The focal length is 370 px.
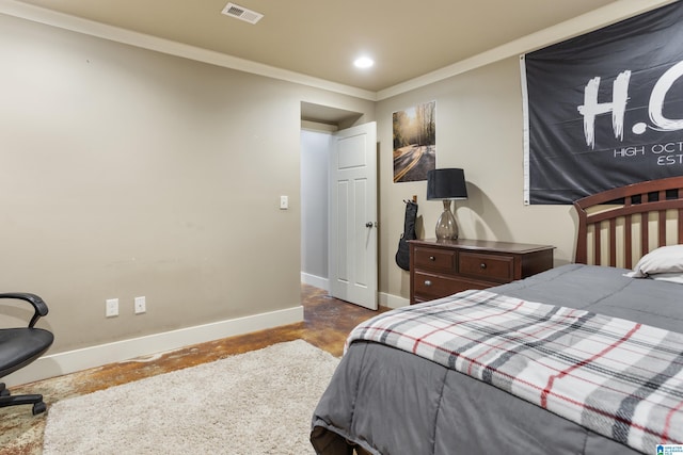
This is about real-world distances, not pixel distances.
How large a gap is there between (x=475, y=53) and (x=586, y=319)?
2.65 m

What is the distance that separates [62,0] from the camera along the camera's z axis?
2324 millimetres

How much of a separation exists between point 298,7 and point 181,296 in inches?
92.0

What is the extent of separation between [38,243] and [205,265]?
112cm

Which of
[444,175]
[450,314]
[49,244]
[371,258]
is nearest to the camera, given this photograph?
[450,314]

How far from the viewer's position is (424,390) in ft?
3.25

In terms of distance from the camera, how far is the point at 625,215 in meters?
2.35

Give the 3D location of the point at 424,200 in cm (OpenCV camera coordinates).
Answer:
(84, -27, 375)

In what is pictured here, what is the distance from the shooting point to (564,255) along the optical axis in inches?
106

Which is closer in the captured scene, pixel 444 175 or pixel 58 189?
pixel 58 189

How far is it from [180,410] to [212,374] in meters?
0.43

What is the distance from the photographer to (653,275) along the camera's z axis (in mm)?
1934

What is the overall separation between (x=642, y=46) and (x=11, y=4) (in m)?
3.97

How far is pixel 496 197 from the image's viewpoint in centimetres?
311

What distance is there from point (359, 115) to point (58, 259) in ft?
10.2

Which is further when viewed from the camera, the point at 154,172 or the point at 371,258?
the point at 371,258

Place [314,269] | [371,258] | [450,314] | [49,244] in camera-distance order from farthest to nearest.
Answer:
1. [314,269]
2. [371,258]
3. [49,244]
4. [450,314]

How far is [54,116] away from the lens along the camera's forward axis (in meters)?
2.49

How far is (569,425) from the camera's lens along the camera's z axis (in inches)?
28.3

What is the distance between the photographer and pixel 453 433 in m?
0.89

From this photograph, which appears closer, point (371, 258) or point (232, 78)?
point (232, 78)

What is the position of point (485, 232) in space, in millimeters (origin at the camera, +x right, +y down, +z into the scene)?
(1249, 46, 3213)

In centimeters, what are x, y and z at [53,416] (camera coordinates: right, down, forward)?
(-155, 102, 199)
